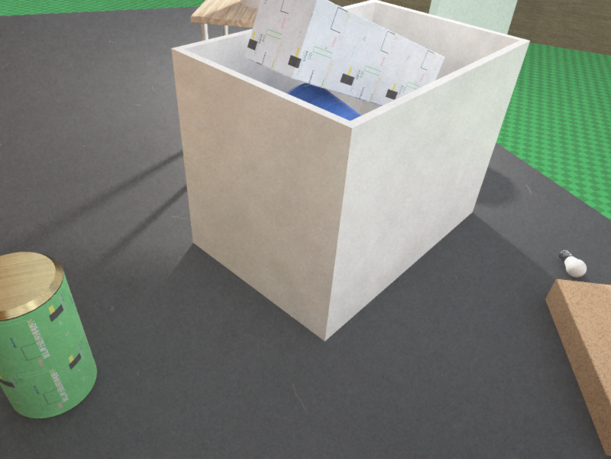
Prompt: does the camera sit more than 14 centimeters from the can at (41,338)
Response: Yes.

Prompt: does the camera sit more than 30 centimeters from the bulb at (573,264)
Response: Yes.

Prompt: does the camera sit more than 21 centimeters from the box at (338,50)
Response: Yes.

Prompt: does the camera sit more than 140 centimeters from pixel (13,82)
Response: No.

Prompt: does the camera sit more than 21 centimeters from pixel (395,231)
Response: Yes.

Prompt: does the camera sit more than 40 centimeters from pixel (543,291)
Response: Yes.

